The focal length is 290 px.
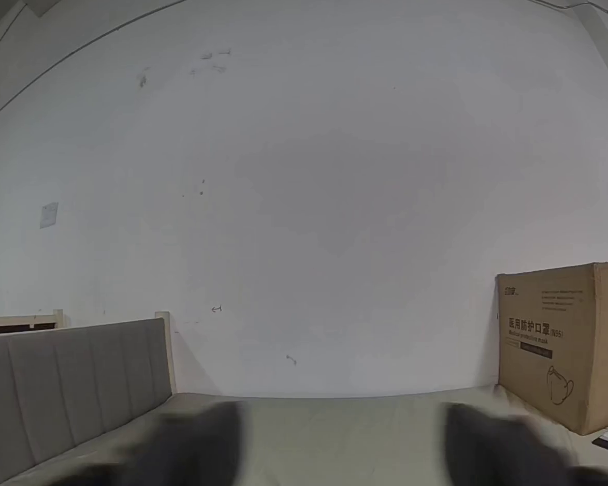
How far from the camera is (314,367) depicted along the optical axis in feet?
3.82

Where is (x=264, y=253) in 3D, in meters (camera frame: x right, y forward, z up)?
(-0.171, 1.281, -0.046)

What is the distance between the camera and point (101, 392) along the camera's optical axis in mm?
759

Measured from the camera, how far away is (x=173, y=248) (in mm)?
1358

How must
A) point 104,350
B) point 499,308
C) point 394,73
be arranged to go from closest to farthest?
point 104,350 < point 499,308 < point 394,73

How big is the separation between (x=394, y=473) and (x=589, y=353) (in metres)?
0.61

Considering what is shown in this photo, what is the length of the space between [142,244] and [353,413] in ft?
4.17

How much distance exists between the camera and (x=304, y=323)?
47.39 inches

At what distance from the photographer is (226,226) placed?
1331 mm

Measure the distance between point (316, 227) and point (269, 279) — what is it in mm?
302

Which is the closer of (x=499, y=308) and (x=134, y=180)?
(x=499, y=308)

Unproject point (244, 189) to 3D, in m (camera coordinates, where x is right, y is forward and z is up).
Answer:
(-0.280, 1.349, 0.250)

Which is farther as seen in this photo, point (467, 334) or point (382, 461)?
point (467, 334)

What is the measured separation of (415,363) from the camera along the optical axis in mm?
1102

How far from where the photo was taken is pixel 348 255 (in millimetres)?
1225

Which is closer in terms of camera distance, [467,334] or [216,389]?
[467,334]

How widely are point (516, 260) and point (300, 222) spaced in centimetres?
100.3

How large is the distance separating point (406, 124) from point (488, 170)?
44.6cm

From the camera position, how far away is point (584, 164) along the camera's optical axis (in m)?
1.11

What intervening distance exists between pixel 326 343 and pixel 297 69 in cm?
139.4

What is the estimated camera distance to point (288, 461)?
617 millimetres

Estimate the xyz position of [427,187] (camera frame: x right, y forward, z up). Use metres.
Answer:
(0.542, 1.222, 0.261)

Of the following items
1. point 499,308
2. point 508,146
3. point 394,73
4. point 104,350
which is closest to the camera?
point 104,350
